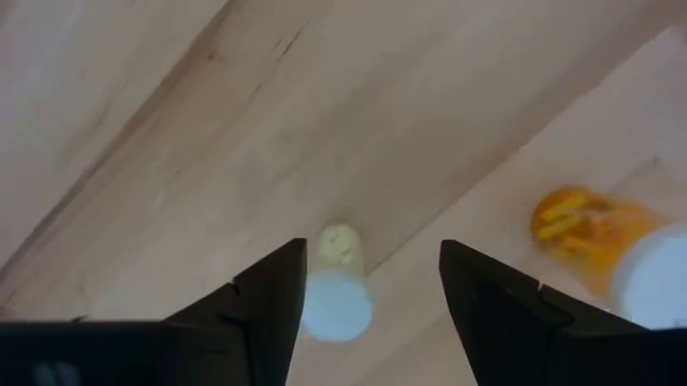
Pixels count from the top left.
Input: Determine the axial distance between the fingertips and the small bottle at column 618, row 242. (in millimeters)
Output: 16
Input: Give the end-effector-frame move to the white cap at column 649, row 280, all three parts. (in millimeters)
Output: 95 right, 13 down, 6 forward
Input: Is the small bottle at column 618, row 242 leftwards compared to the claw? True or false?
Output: False
